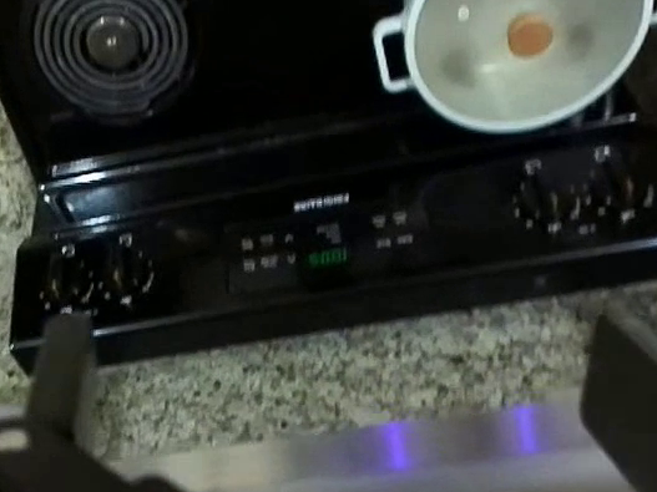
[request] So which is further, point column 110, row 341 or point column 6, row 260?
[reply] Point column 6, row 260.
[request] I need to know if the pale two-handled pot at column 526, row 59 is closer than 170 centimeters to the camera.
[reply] Yes.
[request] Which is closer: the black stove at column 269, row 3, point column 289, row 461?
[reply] Point column 289, row 461.
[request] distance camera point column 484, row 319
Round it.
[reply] 104 centimeters.
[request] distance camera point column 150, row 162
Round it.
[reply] 115 centimeters.
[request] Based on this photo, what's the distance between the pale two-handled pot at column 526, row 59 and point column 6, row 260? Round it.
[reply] 71 centimeters.
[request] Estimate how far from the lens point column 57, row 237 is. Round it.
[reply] 109 centimeters.
